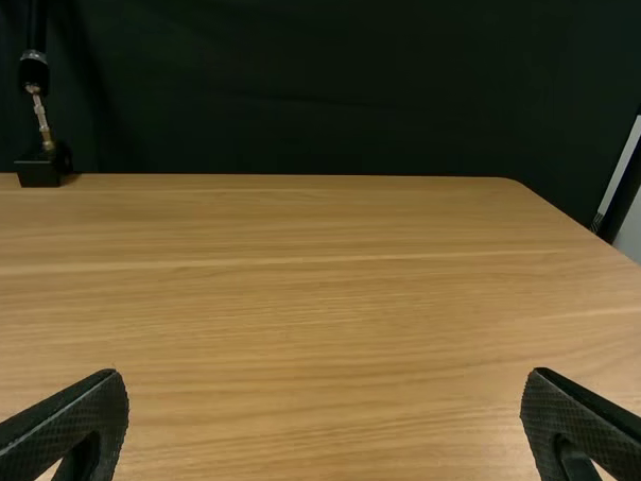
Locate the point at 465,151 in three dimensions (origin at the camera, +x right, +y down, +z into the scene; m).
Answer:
(0.248, -0.153, 0.704)

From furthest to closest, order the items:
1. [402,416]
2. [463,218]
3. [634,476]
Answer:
[463,218]
[402,416]
[634,476]

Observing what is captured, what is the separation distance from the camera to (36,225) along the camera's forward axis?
1.452ft

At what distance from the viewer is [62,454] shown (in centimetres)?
7.4

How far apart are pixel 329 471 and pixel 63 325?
233 millimetres

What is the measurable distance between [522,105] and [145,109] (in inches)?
23.67

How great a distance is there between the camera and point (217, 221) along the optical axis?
47.9 cm

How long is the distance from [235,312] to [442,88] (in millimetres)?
500

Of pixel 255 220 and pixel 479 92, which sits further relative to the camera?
pixel 479 92

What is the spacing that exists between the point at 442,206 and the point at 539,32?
0.32 metres

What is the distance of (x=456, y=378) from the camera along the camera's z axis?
12.06 inches

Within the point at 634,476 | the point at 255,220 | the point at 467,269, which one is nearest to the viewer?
the point at 634,476

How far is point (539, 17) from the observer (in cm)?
60.8

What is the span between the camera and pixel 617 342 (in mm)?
354

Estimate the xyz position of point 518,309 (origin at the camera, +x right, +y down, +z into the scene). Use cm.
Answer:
(18.5, 6.4, 38.2)

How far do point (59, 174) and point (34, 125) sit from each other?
0.449ft

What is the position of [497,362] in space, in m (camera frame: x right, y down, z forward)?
(0.139, 0.096, 0.322)

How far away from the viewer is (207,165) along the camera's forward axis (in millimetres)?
678

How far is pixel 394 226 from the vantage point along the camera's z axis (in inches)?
19.83

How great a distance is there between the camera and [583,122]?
69.5 centimetres

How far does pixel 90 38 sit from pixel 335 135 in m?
0.38

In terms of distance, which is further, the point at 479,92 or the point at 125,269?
the point at 479,92

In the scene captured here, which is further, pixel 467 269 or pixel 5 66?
pixel 5 66
